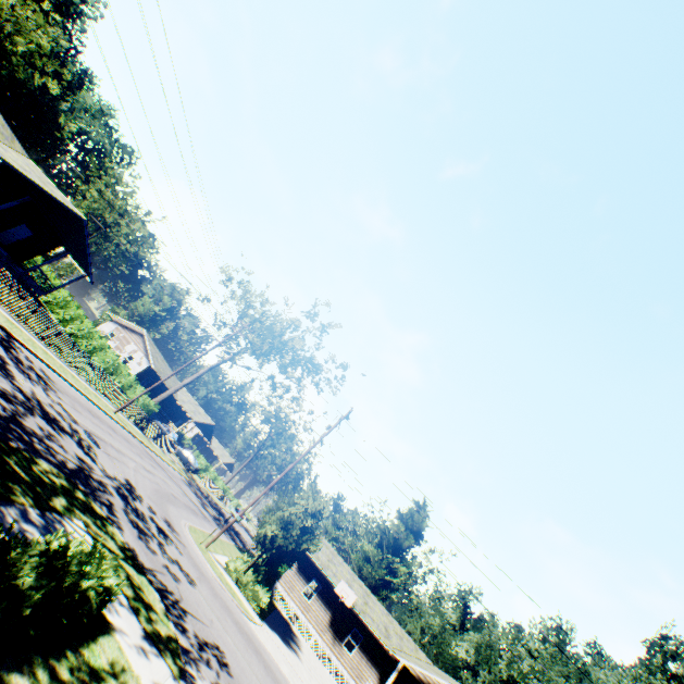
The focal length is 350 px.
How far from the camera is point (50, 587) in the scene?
462 cm

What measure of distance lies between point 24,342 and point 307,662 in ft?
82.4

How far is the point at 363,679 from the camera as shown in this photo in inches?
1078

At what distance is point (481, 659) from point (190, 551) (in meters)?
51.8

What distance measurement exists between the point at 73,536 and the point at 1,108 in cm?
7419

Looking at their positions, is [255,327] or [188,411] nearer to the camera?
[255,327]

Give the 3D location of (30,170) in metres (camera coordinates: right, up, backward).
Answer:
(-23.28, 12.84, -26.06)

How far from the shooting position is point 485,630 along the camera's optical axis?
68378 mm

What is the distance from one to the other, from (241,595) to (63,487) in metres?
14.3

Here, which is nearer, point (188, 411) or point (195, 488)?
point (195, 488)

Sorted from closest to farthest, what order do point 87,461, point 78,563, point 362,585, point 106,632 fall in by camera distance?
point 78,563 < point 106,632 < point 87,461 < point 362,585

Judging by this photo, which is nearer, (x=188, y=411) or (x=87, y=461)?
(x=87, y=461)

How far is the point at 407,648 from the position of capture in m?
30.4

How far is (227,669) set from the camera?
9987 mm

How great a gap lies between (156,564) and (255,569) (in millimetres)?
12371

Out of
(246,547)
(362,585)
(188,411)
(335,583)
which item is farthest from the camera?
(188,411)

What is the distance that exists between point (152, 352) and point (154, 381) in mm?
4150

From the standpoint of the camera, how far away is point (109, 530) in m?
9.32

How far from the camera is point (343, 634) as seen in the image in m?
28.8

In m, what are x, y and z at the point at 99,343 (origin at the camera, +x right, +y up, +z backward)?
(-23.71, -0.11, -33.91)

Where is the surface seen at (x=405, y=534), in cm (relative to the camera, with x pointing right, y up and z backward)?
(777, -2386, -4296)

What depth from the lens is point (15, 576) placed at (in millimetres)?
4058

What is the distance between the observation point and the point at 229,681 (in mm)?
9512
